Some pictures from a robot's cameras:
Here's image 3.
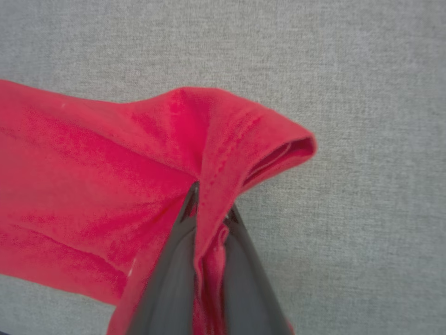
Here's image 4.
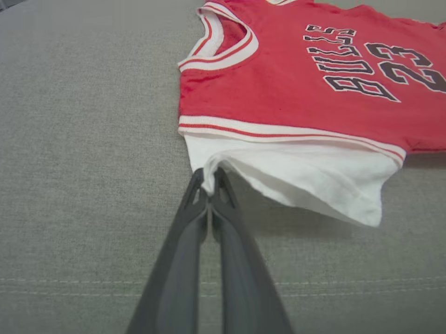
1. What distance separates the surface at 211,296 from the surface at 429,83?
Looks like 31.5 cm.
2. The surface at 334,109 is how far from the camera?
Maybe 21.6 cm.
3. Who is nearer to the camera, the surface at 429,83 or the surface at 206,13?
That's the surface at 429,83.
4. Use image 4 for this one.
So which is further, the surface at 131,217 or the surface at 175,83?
Probably the surface at 175,83.
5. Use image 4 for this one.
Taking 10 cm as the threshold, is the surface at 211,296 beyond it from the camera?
yep
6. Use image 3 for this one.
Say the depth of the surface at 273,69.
Looks like 13.3 cm.
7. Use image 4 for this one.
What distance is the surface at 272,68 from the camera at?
About 23.9 cm from the camera.
